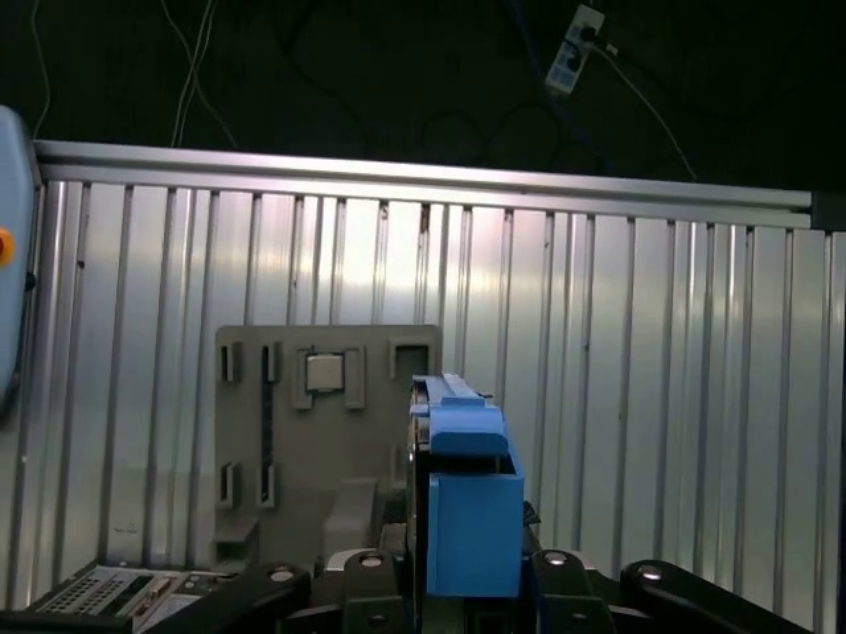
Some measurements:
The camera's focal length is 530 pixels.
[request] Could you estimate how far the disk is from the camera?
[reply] 11.2 cm.
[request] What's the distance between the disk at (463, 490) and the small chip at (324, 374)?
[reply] 37.4 cm.
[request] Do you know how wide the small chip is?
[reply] 3.2 cm.
